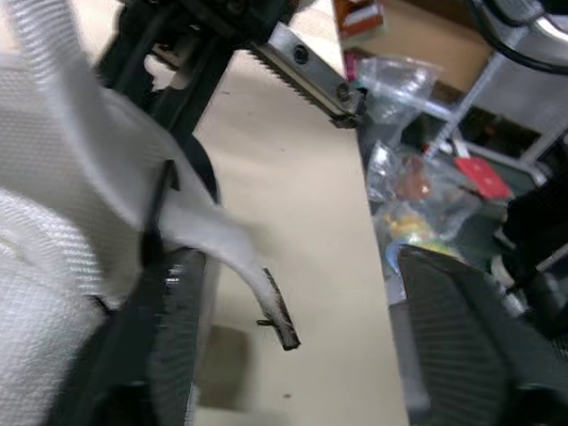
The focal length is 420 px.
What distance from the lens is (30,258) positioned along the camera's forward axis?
0.234 feet

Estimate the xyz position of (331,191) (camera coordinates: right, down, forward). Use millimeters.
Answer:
(22, -10, 195)

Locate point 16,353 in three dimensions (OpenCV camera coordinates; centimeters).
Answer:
(-4.1, 2.1, 6.1)

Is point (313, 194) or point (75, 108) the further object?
point (313, 194)

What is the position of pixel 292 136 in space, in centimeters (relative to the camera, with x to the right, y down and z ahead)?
(0.4, -3.9, 21.3)

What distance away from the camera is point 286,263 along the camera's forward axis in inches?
6.14

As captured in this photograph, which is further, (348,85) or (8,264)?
(348,85)

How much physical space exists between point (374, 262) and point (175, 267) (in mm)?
110

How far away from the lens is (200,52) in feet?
0.390

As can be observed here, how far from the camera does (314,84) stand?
0.410ft

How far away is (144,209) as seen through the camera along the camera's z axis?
0.082 meters

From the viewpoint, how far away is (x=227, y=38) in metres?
0.117

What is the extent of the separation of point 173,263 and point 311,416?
6.7 centimetres

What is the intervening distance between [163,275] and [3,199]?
3.2 cm

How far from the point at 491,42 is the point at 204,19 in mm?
192

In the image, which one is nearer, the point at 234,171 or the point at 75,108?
the point at 75,108

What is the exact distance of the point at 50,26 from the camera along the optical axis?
58 mm

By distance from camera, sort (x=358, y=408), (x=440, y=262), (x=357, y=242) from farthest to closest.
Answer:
1. (x=357, y=242)
2. (x=358, y=408)
3. (x=440, y=262)

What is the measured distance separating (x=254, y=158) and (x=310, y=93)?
66mm

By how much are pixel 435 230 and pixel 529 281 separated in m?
0.930

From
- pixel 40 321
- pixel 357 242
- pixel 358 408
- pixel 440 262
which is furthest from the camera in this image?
pixel 357 242

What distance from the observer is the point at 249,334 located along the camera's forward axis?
0.423 feet

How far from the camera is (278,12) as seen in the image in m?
0.110
